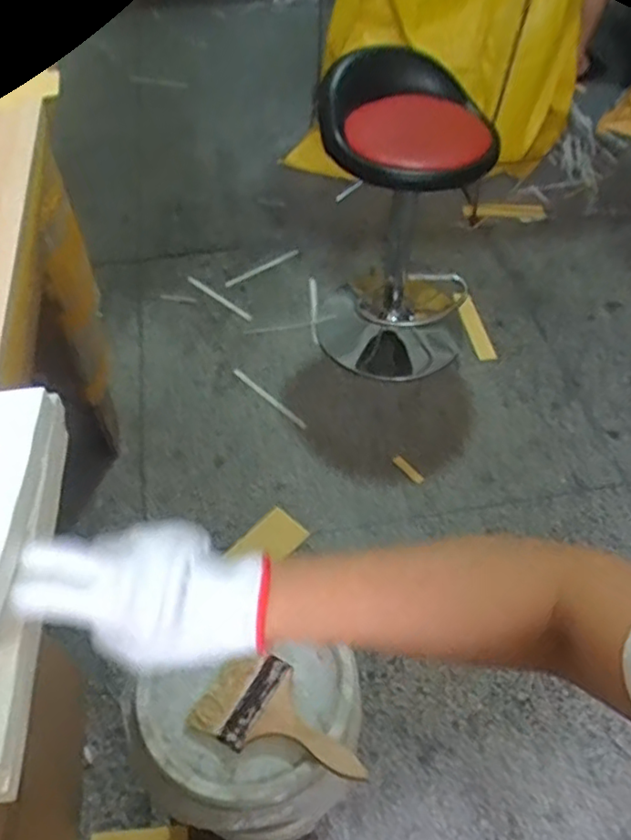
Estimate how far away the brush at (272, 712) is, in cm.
70.9
